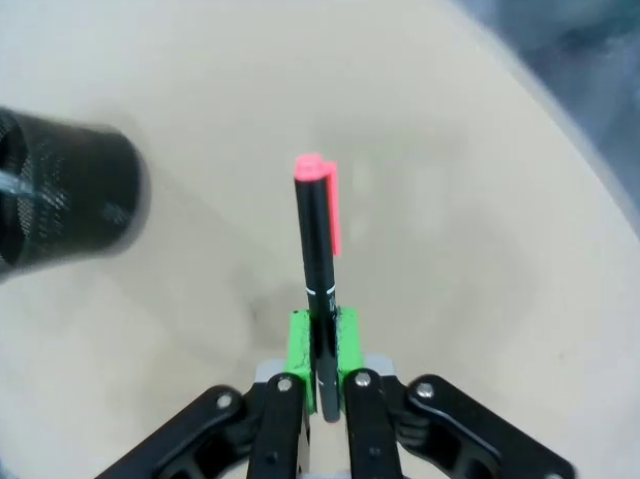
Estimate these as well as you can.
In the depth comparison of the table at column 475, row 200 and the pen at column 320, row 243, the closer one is the pen.
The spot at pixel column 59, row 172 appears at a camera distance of 13.2 centimetres.
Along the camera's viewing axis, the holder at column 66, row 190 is 13.8 centimetres out.
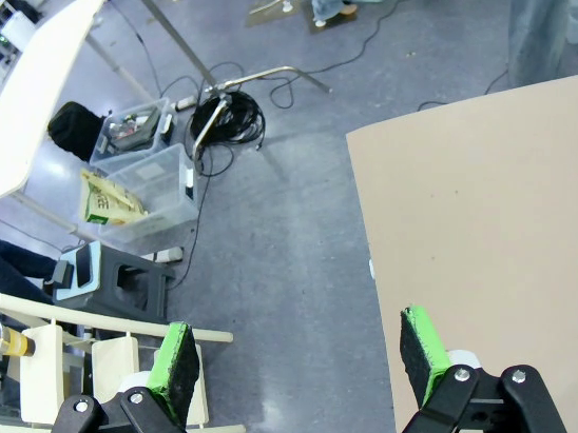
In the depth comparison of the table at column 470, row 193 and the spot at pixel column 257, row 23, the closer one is the table at column 470, row 193.
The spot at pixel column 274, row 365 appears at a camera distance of 137.6 centimetres.
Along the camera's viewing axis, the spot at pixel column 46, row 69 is 126.1 centimetres out.
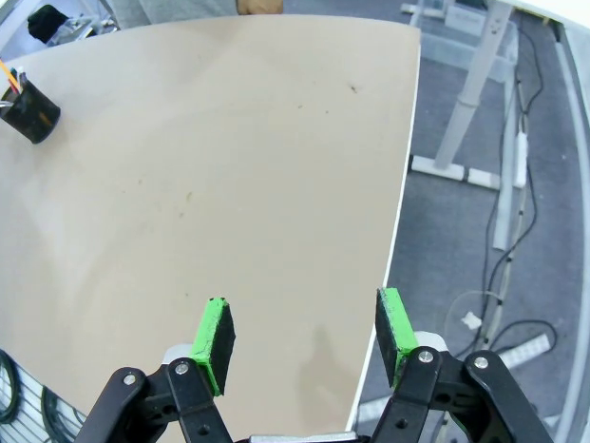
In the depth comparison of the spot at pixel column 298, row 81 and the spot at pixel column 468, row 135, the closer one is the spot at pixel column 298, row 81.
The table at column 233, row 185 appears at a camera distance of 36.8 centimetres.
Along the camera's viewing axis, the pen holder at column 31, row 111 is 42.3 centimetres out.
